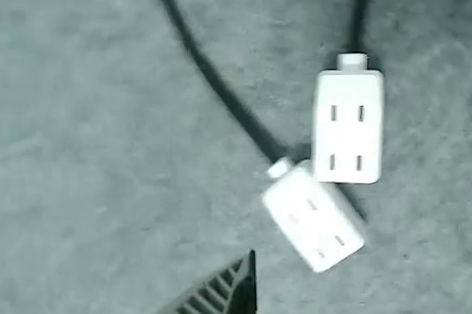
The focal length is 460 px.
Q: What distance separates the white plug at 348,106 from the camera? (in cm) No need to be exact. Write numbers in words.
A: twenty centimetres
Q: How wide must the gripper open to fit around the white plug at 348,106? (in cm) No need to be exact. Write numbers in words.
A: three centimetres
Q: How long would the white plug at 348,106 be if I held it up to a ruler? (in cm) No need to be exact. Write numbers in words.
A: six centimetres
